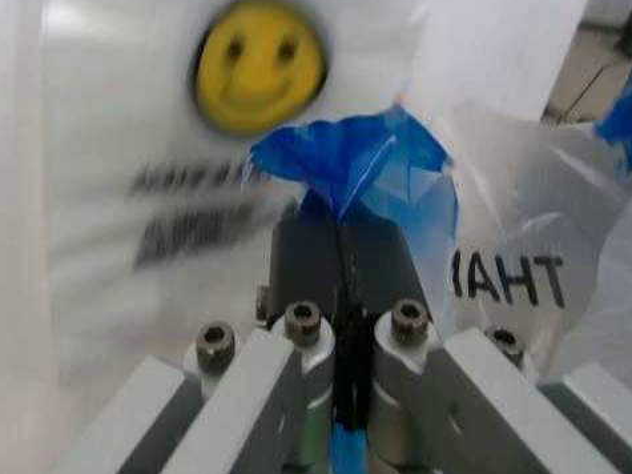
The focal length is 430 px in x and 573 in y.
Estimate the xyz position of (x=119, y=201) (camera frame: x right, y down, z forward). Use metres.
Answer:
(-0.168, -0.022, 0.358)

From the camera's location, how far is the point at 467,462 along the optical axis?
0.078m

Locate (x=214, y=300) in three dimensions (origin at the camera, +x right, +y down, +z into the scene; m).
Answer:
(-0.109, 0.051, 0.464)

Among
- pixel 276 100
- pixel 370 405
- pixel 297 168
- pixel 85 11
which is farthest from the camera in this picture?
pixel 276 100

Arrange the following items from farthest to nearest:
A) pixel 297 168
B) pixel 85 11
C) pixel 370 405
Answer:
pixel 85 11 > pixel 297 168 > pixel 370 405

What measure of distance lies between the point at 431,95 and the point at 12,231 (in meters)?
0.456

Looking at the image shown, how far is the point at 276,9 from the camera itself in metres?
0.359

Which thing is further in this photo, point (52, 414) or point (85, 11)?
point (52, 414)

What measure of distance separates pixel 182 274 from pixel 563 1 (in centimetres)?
57.7

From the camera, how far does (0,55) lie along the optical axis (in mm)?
276

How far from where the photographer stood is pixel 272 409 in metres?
0.074

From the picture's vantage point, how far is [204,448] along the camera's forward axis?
6.3 centimetres

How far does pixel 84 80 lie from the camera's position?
304 millimetres

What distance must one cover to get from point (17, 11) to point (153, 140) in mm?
115

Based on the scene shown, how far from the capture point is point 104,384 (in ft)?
1.493

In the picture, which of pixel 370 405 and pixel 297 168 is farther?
pixel 297 168

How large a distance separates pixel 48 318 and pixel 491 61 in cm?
56.1

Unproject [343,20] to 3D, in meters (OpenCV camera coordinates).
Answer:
(0.026, -0.152, 0.401)

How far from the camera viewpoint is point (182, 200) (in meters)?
0.392

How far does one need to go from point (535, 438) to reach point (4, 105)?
350mm

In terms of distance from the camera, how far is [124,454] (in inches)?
2.54

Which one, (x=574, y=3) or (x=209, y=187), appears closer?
(x=209, y=187)

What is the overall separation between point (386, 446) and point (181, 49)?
300mm
